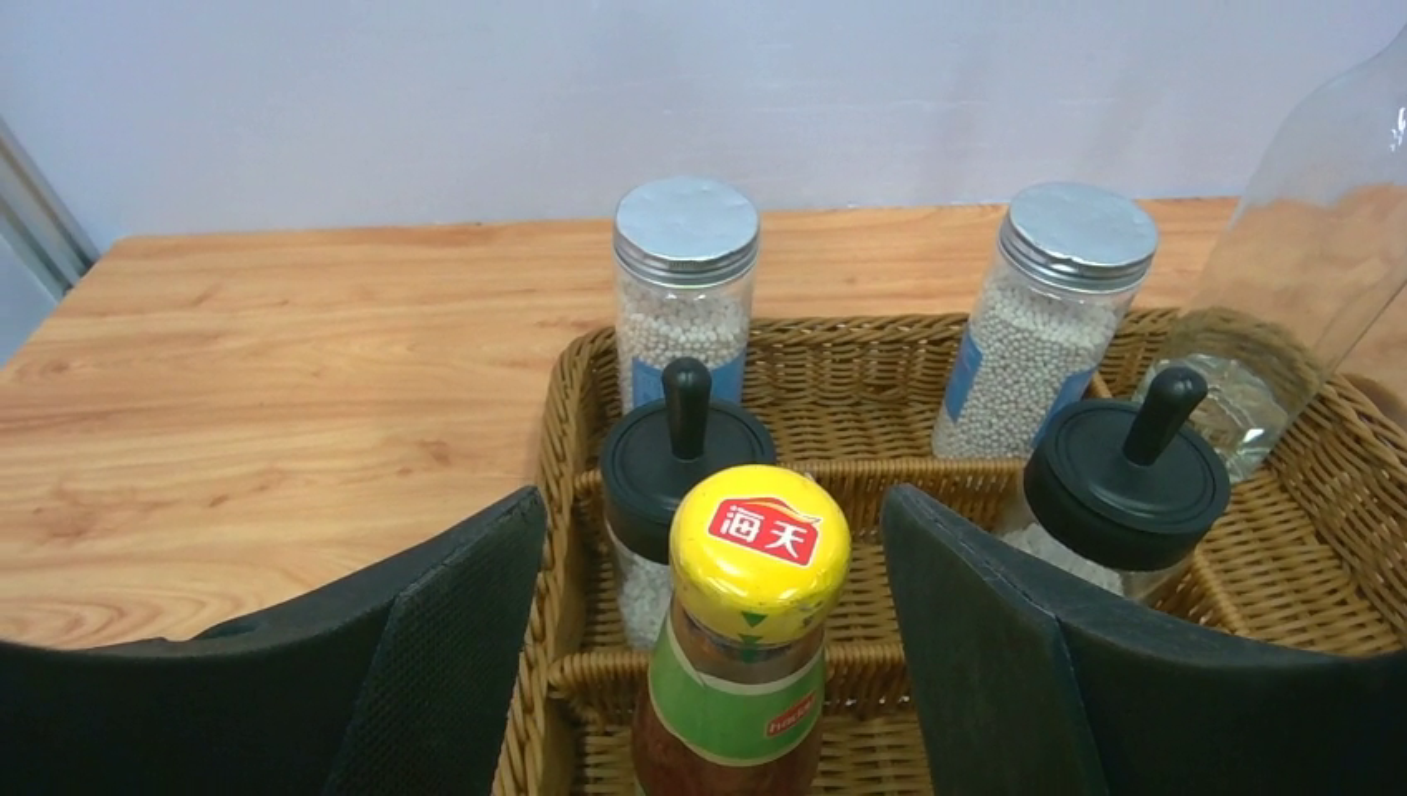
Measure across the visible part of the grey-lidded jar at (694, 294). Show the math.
True size ~ 5.4 cm
Edges: (618, 294), (752, 294)
Size in the image = 752 - 618 = 134 px
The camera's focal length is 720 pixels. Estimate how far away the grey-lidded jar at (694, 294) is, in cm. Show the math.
Distance from the camera = focal length * true size / size in the image = 720 * 5.4 / 134 = 29.0 cm
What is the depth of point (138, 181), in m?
0.523
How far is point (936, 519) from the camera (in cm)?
12.0
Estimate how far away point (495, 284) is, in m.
0.510
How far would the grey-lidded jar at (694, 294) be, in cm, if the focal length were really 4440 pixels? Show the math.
Distance from the camera = focal length * true size / size in the image = 4440 * 5.4 / 134 = 178.9 cm
